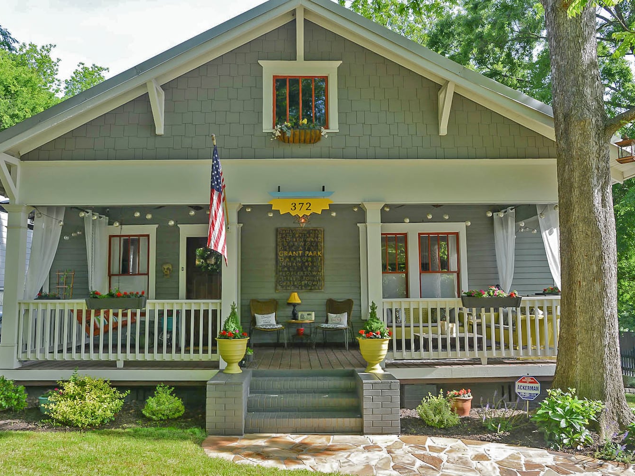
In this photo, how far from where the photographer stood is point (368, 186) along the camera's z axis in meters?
7.79

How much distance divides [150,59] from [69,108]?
1.36 m

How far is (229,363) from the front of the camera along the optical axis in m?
6.97

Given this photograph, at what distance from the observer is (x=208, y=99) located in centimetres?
789

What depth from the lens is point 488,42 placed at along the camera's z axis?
13.9m

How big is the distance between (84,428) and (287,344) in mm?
4403

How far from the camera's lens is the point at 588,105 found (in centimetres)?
644

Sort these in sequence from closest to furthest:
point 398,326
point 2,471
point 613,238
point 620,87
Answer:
point 2,471
point 613,238
point 398,326
point 620,87

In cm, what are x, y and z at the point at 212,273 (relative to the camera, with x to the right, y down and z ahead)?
(-221, 74, 1050)

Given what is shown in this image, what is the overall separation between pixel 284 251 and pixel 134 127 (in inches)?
156

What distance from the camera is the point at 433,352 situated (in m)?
7.68

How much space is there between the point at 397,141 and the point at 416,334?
326 centimetres

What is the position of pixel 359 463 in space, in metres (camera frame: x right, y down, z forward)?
(0.44, 2.36, 5.24)

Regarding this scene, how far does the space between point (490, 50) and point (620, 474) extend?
12381mm

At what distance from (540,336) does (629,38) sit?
4455mm

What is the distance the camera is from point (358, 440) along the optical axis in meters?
6.07

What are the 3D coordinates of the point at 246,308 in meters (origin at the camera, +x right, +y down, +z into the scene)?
(-1.48, 1.46, 10.36)

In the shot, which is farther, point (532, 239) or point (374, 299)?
point (532, 239)

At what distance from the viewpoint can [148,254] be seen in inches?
411

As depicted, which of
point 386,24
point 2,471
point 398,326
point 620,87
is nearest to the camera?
point 2,471

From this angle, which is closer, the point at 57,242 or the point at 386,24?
the point at 57,242

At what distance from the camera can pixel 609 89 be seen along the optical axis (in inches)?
501

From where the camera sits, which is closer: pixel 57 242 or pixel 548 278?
pixel 57 242
